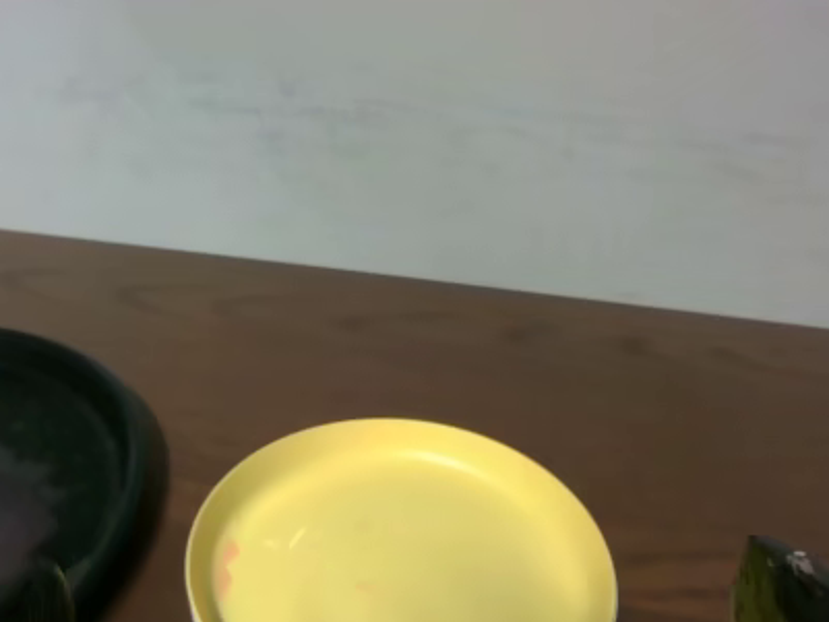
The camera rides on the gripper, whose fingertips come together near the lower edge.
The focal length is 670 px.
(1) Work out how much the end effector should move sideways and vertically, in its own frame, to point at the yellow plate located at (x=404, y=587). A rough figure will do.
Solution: Right 1 cm, down 15 cm.
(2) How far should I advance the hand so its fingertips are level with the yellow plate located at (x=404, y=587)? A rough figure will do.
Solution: 16 cm.
